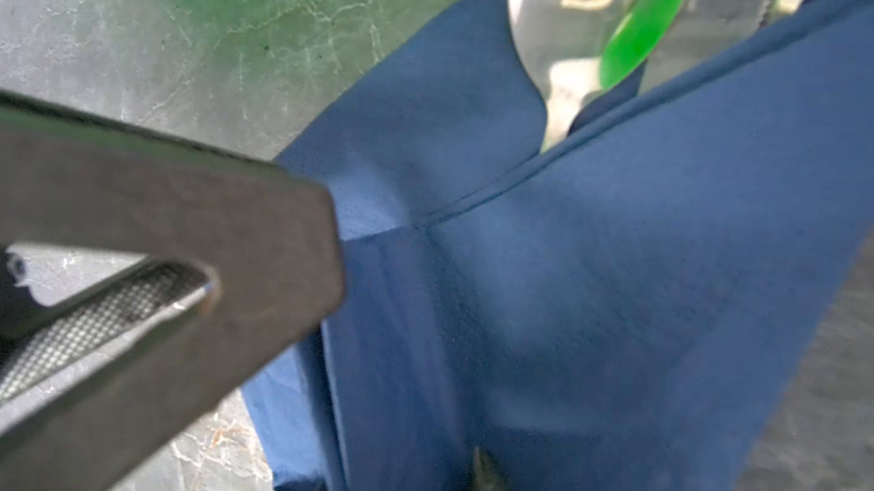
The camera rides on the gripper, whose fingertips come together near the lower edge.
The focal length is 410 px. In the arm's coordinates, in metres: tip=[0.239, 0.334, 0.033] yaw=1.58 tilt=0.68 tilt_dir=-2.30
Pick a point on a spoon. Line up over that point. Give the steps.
Spoon: at (587, 35)
Spot straight below the gripper: (408, 475)
Error right in the image: about 0.035 m
Error up in the image: about 0.090 m
Image right, in the arm's axes = (cos(yaw), sin(yaw)) = (cos(1.58), sin(1.58)) = (-0.009, 1.000)
Image up, in the arm's axes = (-sin(yaw), cos(yaw)) = (-1.000, -0.009)
Move = error right * image right + error up * image up = 0.035 * (-0.009, 1.000) + 0.090 * (-1.000, -0.009) = (-0.090, 0.034) m
New position = tip + move = (0.239, 0.334) + (-0.090, 0.034) = (0.149, 0.368) m
Length of the move = sqrt((-0.090)^2 + 0.034^2) = 0.096 m
Lined up to begin with (within 0.02 m)? 0.096 >= 0.02, so no
